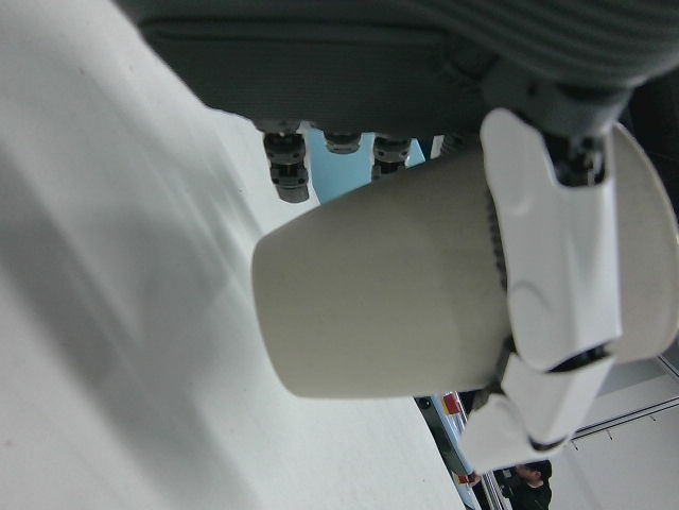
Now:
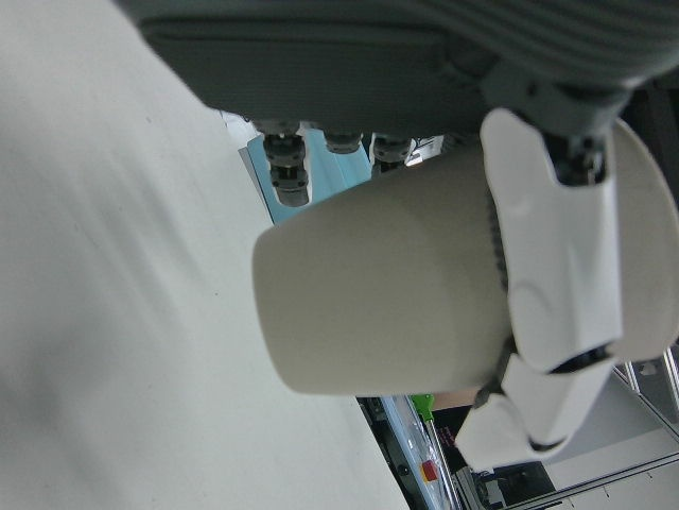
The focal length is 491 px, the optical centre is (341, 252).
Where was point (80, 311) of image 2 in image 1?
[89, 162]
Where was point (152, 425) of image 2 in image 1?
[180, 305]
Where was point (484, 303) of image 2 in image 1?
moved
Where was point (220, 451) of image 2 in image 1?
[253, 347]
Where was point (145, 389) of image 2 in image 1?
[170, 265]
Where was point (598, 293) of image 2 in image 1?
moved
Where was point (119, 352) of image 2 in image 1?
[138, 218]
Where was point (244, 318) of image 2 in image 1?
[268, 222]
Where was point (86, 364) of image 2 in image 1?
[100, 221]
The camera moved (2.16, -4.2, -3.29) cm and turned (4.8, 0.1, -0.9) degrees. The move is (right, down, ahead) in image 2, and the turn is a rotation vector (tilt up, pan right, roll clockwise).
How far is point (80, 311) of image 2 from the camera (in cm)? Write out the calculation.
Match in image 1: (89, 162)
Lens distortion: small
With the camera's turn undone = (89, 162) rotated by (-4.8, -0.1, 0.9) degrees = (92, 200)
Disparity in y = 200 - 311 = -111 px
Pixels from centre = 200 - 252 = -52 px
Depth = (focal length * move down - pixels from centre * move ahead) / disparity = (491 * (-4.2) - (-52) * (-3.29)) / (-111) = (-2062.2 - 171.08) / (-111) = -2233.28 / (-111) = 20.1 cm
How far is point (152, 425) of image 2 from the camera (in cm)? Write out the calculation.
Match in image 1: (180, 305)
Lens distortion: small
With the camera's turn undone = (180, 305) rotated by (-4.8, -0.1, 0.9) degrees = (176, 345)
Disparity in y = 345 - 425 = -80 px
Pixels from centre = 345 - 252 = 93 px
Depth = (focal length * move down - pixels from centre * move ahead) / disparity = (491 * (-4.2) - 93 * (-3.29)) / (-80) = (-2062.2 - (-305.97)) / (-80) = -1756.23 / (-80) = 22.0 cm
